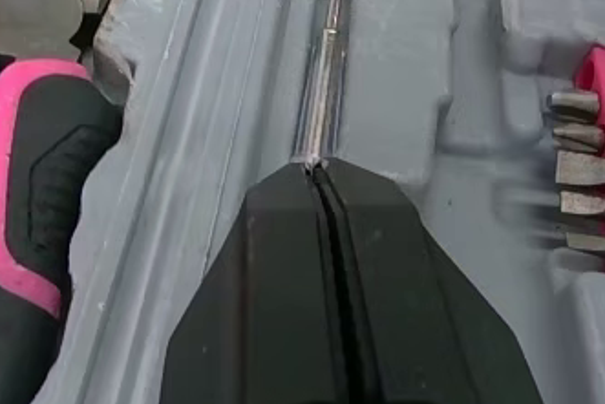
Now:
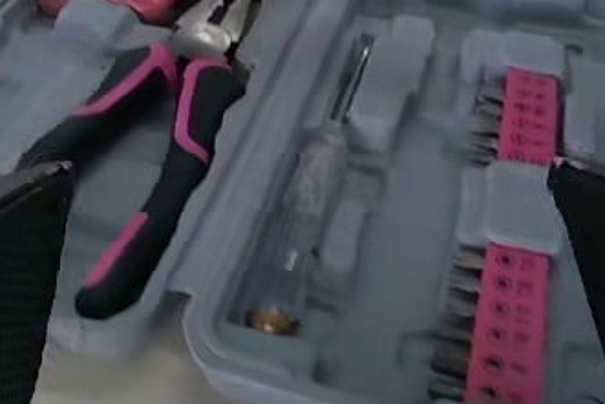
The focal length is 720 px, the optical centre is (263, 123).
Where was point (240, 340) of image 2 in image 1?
out of view
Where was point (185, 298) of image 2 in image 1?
out of view
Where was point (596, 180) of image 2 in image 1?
on the gripper
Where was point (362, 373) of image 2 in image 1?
out of view
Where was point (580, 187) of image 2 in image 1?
on the gripper
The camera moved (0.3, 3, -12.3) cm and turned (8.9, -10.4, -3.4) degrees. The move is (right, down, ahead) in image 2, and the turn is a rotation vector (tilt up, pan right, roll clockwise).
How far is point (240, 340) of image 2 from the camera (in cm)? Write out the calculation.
Match in image 1: out of view, so can't triangulate
Depth ≈ 17.9 cm
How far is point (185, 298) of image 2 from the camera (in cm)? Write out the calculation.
Match in image 1: out of view, so can't triangulate
Depth ≈ 20.2 cm
